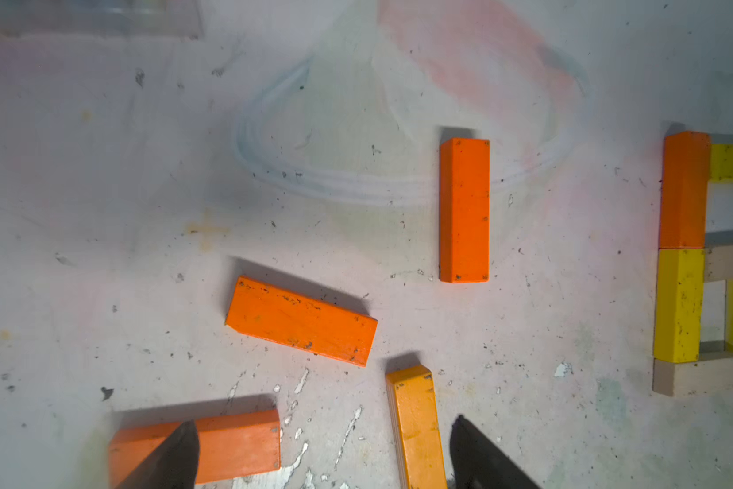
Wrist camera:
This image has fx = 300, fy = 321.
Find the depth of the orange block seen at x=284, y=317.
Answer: 17.4 cm
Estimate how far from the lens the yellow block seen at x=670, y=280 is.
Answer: 24.6 cm
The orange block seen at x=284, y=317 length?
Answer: 8.8 cm
